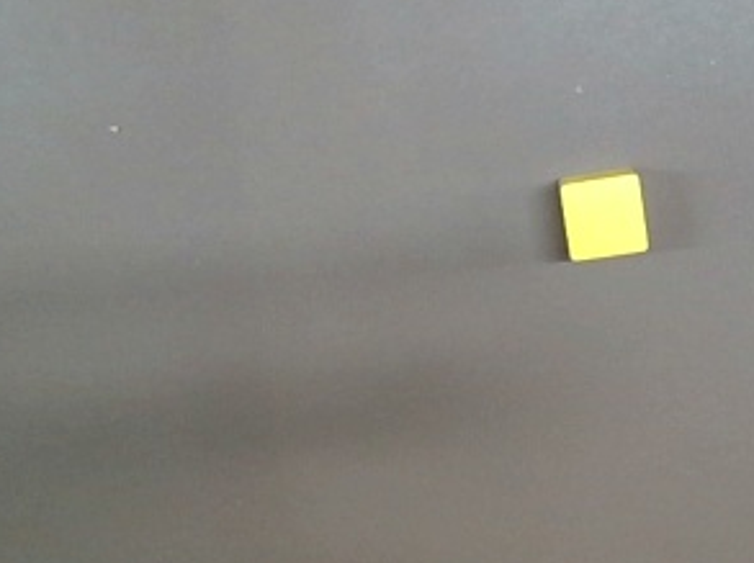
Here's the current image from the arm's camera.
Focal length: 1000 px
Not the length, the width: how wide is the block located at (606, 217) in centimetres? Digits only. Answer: 5.2
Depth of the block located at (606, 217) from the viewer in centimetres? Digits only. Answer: 63.7
